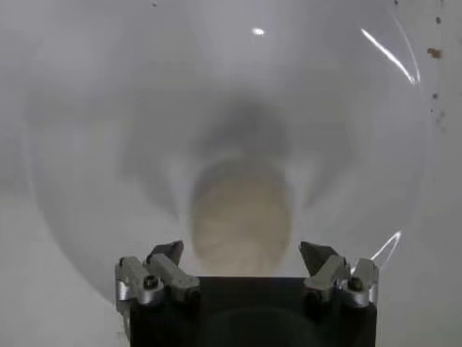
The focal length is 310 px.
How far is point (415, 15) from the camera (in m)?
0.273
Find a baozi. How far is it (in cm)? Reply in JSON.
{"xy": [240, 226], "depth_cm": 26.4}
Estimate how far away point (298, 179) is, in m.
0.267
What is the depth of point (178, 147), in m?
0.252
